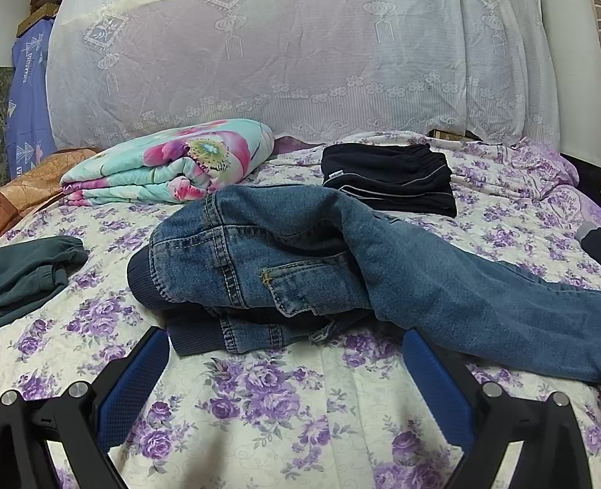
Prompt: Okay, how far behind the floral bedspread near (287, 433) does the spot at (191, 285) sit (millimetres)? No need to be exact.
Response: 37

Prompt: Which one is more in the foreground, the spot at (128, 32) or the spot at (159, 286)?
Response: spot at (159, 286)

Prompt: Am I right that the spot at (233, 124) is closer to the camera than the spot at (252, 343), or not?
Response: nope

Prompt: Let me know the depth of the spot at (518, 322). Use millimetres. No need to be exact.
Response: 168

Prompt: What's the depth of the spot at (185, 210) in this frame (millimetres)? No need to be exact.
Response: 195

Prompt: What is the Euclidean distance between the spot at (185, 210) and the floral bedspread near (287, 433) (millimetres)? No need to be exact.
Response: 163

